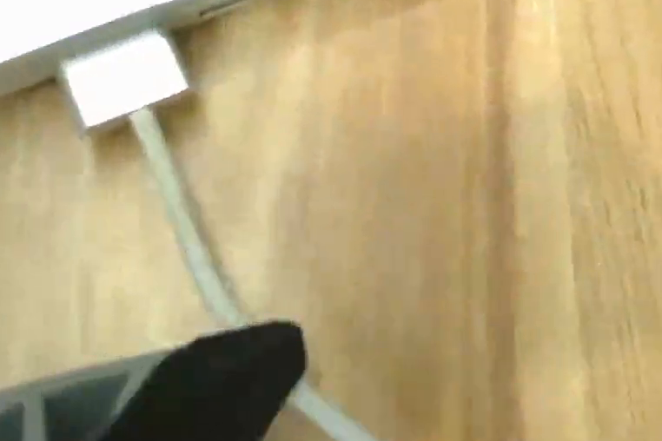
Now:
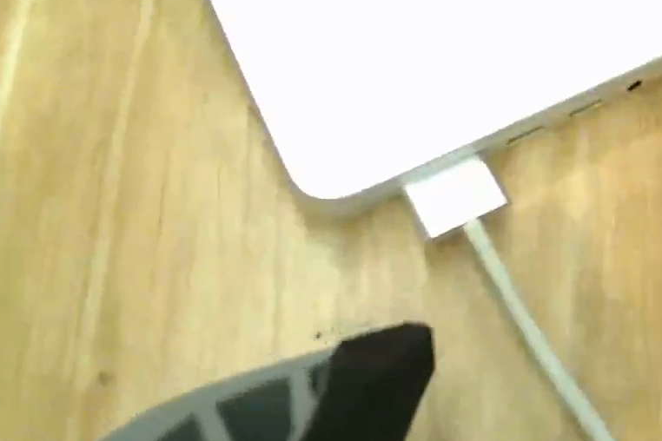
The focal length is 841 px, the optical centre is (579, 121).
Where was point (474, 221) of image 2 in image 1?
[144, 108]
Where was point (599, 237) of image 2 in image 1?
[315, 132]
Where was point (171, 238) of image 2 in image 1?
out of view
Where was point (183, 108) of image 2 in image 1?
out of view
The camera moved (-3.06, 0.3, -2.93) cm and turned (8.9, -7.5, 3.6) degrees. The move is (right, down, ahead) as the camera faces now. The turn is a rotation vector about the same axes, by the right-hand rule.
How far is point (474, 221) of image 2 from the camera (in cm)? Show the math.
Same point in image 1: (144, 108)
Lens distortion: too large to triangulate
Estimated depth ≈ 16.6 cm
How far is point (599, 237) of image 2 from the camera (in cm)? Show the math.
Same point in image 1: (315, 132)
Lens distortion: small
Corrected for the turn = (315, 132) rotated by (-8.9, 7.5, -3.6) degrees = (434, 275)
Parallax in x = 434 - 599 = -165 px
Pixels from centre = 434 - 579 = -145 px
Depth = (focal length · move right - pixels from centre · move ahead) / parallax = (841 · (-3.06) - (-145) · (-2.93)) / (-165) = (-2573.46 - 424.85) / (-165) = -2998.31 / (-165) = 18.2 cm
